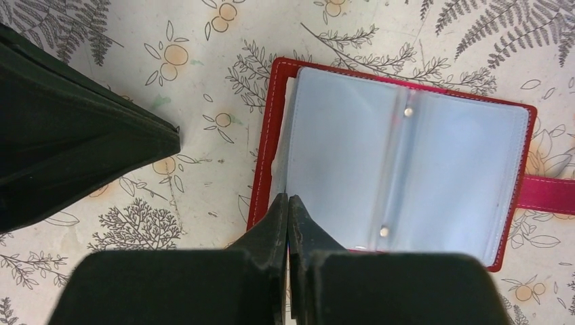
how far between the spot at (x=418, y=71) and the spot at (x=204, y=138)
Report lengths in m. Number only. 0.129
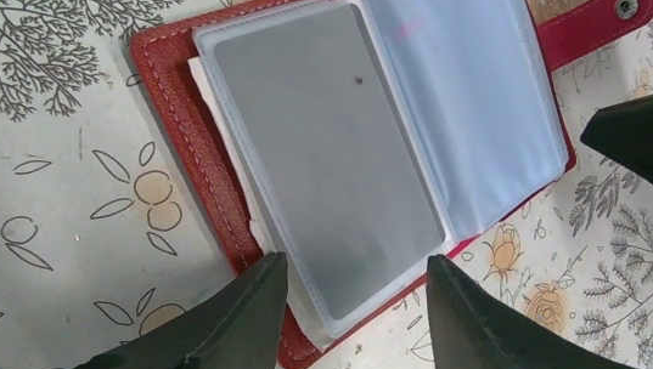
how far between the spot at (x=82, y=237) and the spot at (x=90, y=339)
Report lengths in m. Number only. 0.025
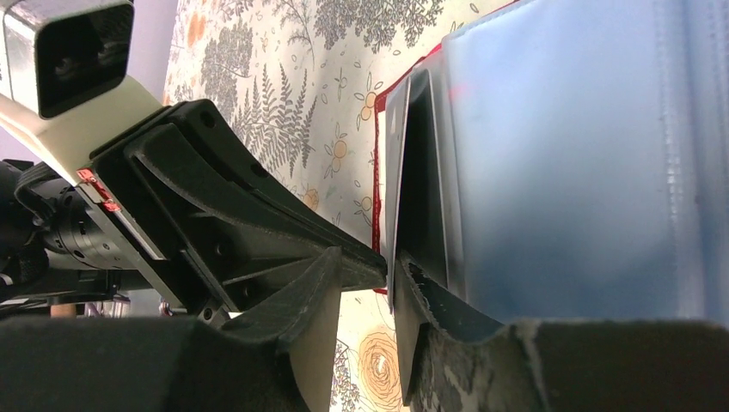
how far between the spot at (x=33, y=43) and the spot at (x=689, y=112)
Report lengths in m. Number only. 0.195
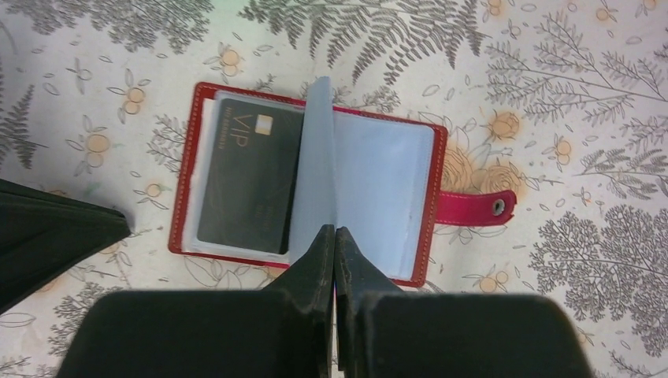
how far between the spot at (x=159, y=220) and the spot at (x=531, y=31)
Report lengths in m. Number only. 0.272
